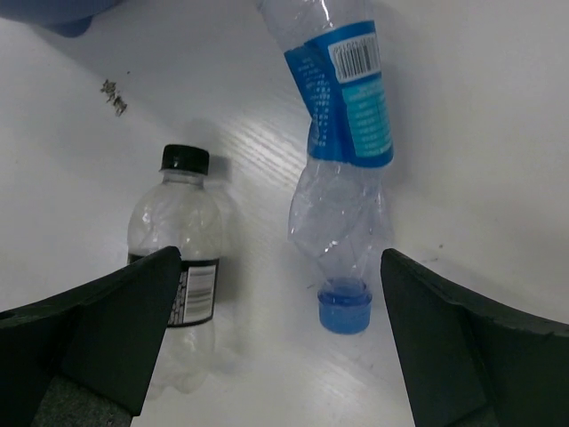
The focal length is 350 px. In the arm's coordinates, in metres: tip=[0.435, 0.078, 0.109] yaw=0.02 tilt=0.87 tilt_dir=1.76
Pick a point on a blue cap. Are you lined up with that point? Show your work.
Blue cap: pixel (345, 310)
Going straight down, the gripper lands at: (305, 240)
Offset right in the image: about 0.025 m
Offset up in the image: about -0.041 m
Image right, in the arm's axes = (cos(yaw), sin(yaw)) = (cos(0.02), sin(0.02)) = (1.000, 0.020)
Image up, in the arm's axes = (-sin(yaw), cos(yaw)) = (-0.020, 1.000)
Move = offset right * image right + offset up * image up = 0.025 * (1.000, 0.020) + (-0.041) * (-0.020, 1.000) = (0.026, -0.041) m
Goal = tip + move = (0.435, 0.078) + (0.026, -0.041) = (0.461, 0.037) m
Distance to move = sqrt(0.026^2 + (-0.041)^2) = 0.049 m
Lined up (within 0.02 m)? 0.049 >= 0.02, so no
